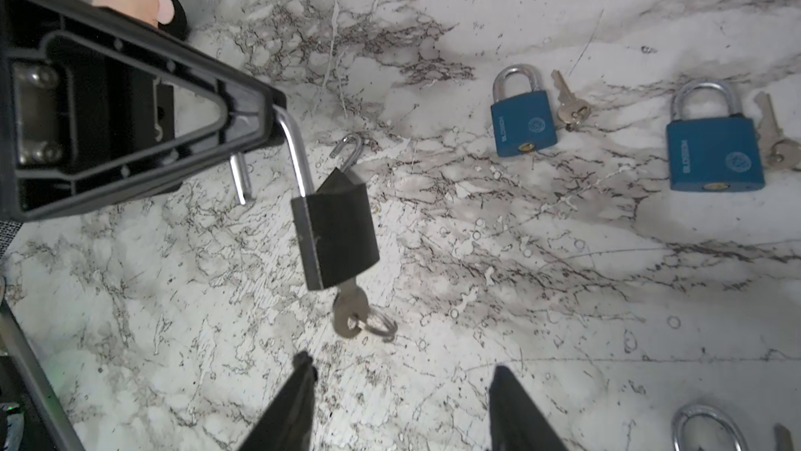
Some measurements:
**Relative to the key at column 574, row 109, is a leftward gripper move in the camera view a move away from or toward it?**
Away from

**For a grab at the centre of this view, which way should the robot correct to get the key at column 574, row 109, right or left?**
Right

